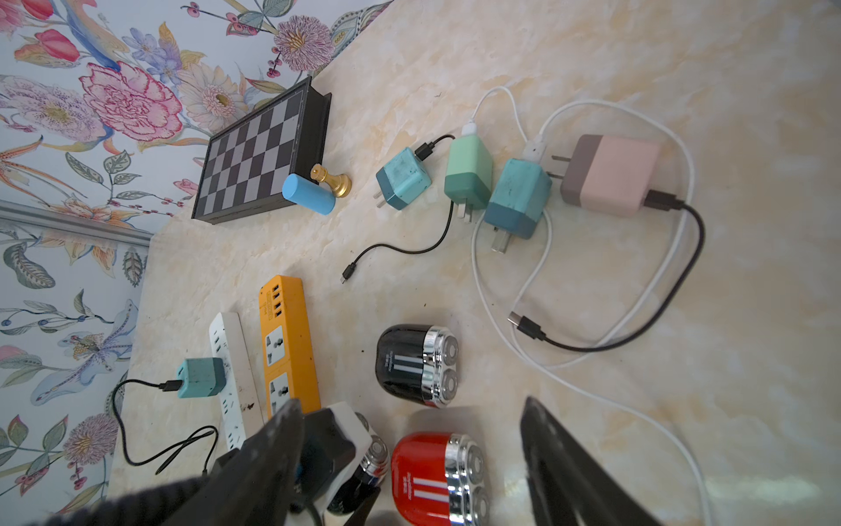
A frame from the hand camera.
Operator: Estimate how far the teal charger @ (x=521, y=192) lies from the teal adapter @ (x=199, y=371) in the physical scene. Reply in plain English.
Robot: The actual distance between the teal adapter @ (x=199, y=371) and the teal charger @ (x=521, y=192) is close to 0.426 meters.
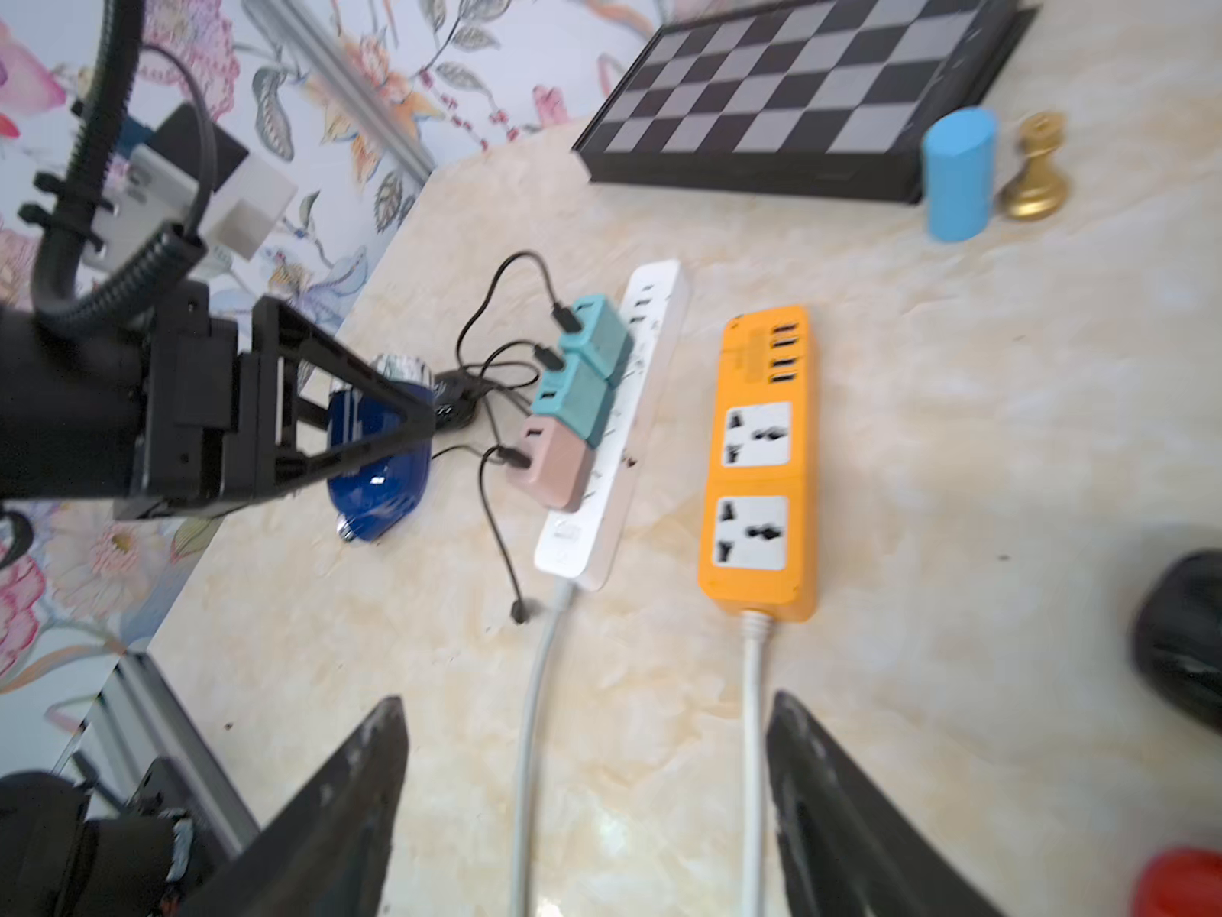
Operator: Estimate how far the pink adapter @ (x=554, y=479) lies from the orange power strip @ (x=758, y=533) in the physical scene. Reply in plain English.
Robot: The actual distance between the orange power strip @ (x=758, y=533) and the pink adapter @ (x=554, y=479) is close to 0.113 meters.
